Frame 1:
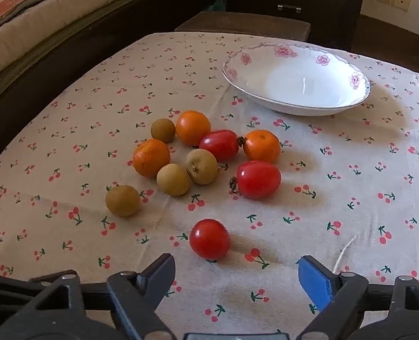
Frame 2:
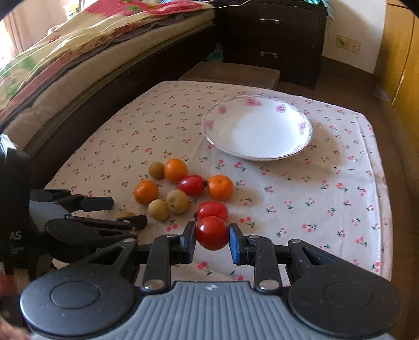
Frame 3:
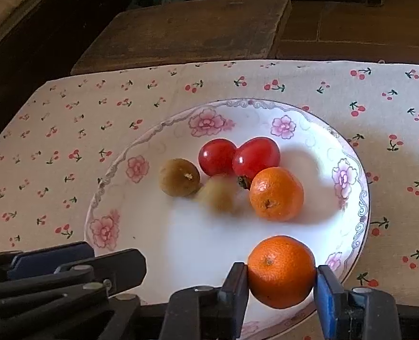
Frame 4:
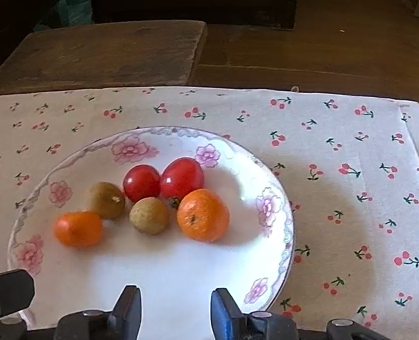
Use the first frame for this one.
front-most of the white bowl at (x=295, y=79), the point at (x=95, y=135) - The point at (x=95, y=135).
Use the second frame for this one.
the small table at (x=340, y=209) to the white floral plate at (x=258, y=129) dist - 19.6 centimetres.
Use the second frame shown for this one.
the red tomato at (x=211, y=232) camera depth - 12.9 centimetres.
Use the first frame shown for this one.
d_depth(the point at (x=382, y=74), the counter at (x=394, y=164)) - 13.1 centimetres.
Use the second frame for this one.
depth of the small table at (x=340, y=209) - 22.6 centimetres.
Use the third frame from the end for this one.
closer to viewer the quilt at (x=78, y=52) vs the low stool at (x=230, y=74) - The quilt.
